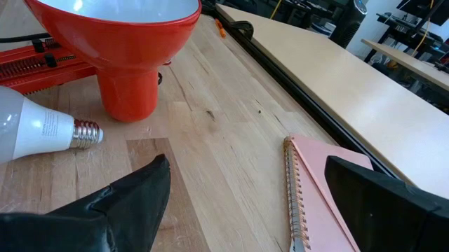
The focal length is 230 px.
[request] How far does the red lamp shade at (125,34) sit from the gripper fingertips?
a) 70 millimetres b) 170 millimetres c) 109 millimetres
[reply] c) 109 millimetres
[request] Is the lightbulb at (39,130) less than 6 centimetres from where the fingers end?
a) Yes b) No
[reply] b) No
